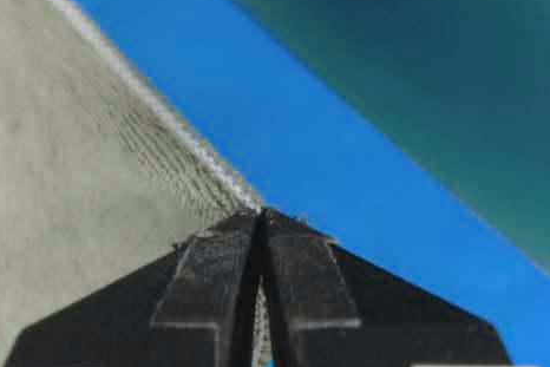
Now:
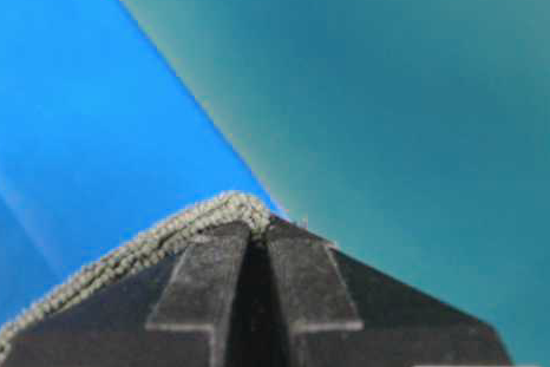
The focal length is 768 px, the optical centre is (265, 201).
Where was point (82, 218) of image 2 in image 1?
[201, 108]
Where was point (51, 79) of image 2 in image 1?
[159, 10]
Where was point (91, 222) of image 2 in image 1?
[208, 109]
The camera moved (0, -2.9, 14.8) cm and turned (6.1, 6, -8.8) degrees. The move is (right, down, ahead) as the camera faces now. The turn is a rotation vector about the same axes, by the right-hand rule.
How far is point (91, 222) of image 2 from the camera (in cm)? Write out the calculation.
Same point in image 1: (208, 109)
Lens distortion: small
Without the rotation = (208, 109) rotated by (-6.1, -6, 8.8) degrees = (136, 176)
Parallax in y = 176 − 222 = -46 px
Pixels from centre = 176 − 201 = -25 px
Depth = (focal length × move down − pixels from centre × move ahead) / parallax = (768 × (-2.9) − (-25) × 14.8) / (-46) = (-2227.2 − (-370)) / (-46) = -1857.2 / (-46) = 40.4 cm
